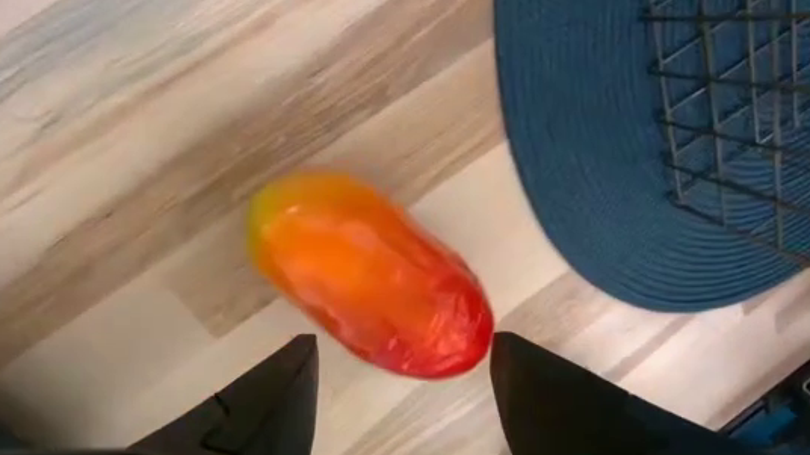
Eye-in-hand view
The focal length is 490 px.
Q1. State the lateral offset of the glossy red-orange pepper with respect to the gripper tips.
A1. Left by 0.7 centimetres

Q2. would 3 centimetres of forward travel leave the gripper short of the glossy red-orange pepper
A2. Yes

